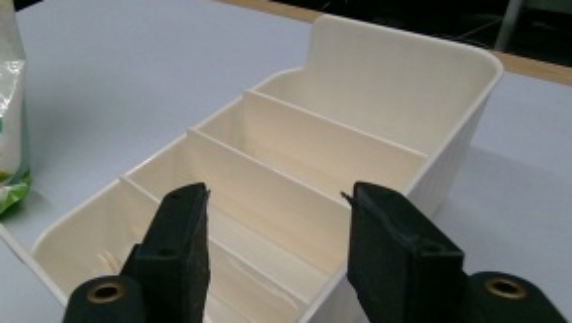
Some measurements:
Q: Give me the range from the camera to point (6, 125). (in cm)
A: 27.3 cm.
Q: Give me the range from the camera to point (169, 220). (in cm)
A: 8.0 cm.
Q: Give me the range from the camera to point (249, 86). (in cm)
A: 40.5 cm.
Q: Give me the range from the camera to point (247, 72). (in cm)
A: 42.4 cm.
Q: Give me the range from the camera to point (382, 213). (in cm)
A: 8.6 cm.
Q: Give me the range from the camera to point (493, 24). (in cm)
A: 195.9 cm.
